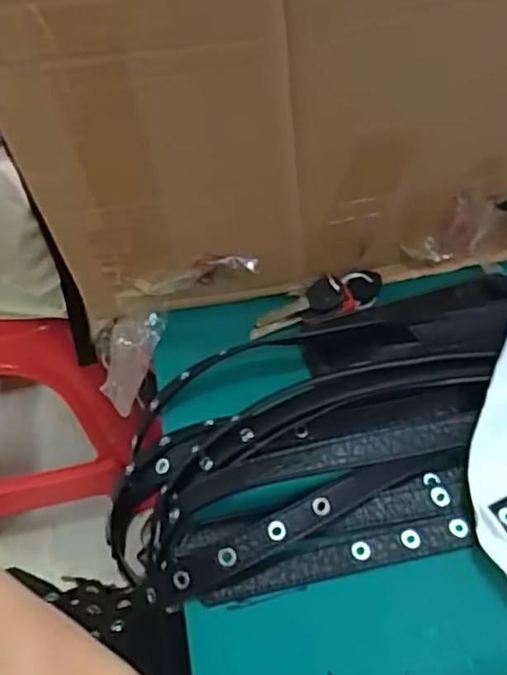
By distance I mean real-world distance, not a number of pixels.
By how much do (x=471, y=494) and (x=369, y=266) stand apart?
0.656 feet

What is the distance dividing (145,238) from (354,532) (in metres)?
0.238

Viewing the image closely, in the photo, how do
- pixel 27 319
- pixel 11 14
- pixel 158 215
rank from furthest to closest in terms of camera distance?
pixel 27 319 → pixel 158 215 → pixel 11 14

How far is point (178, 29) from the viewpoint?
0.335 meters

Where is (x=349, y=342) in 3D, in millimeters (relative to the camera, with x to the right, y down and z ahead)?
(70, 4, 471)

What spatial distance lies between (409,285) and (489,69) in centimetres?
18.0

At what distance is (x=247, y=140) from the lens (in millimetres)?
408

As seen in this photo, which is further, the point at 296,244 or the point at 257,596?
the point at 296,244

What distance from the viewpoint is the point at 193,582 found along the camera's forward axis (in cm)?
37.3

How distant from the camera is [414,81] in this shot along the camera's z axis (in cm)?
38.0

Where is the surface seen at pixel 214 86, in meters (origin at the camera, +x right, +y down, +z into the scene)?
(-0.022, -0.142, 0.368)

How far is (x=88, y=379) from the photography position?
93.9 cm

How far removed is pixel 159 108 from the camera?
0.379 metres

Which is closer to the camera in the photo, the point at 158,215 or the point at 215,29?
the point at 215,29

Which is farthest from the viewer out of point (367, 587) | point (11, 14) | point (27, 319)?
point (27, 319)

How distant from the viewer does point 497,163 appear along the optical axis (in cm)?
43.1

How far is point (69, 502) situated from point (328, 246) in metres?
0.799

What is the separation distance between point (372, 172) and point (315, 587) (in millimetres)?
263

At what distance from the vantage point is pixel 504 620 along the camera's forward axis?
34.2cm

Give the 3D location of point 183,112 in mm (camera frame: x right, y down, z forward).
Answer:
(-40, -132, 383)

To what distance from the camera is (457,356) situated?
0.404 m

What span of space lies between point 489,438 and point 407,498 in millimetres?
61

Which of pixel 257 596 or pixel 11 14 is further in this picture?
pixel 257 596
